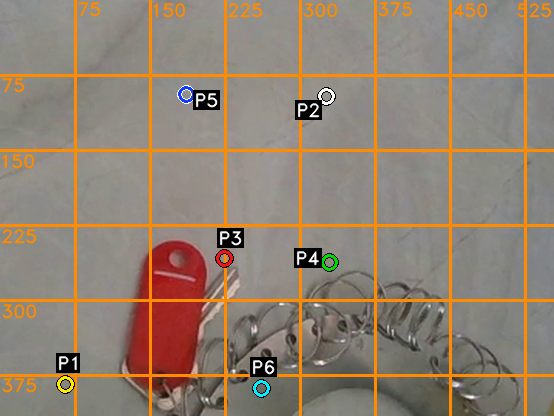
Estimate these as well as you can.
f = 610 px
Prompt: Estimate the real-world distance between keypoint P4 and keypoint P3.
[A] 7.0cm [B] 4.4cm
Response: B

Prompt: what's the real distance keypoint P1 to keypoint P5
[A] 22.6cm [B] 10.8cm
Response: B

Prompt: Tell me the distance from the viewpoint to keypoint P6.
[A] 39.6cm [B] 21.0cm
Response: B

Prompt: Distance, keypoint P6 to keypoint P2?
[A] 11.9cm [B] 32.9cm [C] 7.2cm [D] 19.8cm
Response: A

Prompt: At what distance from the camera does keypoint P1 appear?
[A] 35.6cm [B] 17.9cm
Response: B

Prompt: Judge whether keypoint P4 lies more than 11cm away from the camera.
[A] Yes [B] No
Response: A

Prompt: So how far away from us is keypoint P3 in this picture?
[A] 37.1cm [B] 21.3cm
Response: B

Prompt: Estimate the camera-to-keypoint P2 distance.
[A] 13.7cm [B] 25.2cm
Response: B

